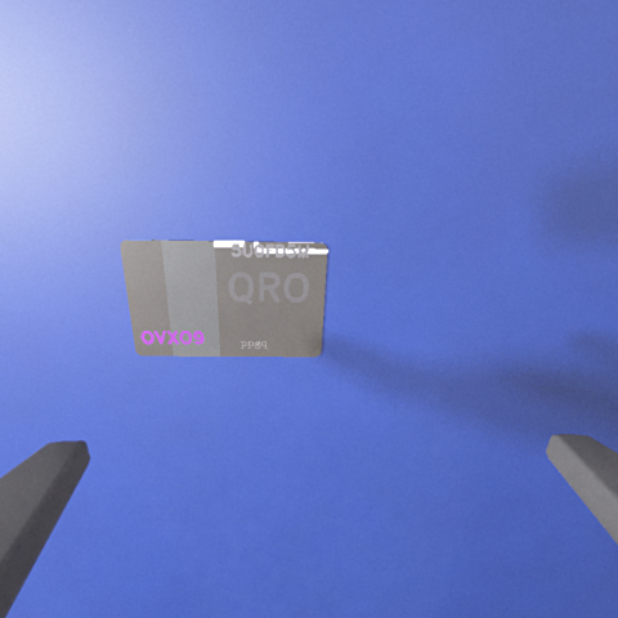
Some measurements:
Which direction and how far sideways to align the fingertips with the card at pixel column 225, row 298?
Left by 1.3 inches.
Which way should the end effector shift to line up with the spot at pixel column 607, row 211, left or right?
Right.
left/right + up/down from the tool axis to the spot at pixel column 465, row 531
Right by 4.0 inches, then down by 6.0 inches.
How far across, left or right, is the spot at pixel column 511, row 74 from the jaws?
Right by 3.0 inches.
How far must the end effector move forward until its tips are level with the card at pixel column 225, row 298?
3.8 inches.
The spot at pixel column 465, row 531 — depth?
9.6 inches.
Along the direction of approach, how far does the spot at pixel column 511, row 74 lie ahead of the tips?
3.9 inches.
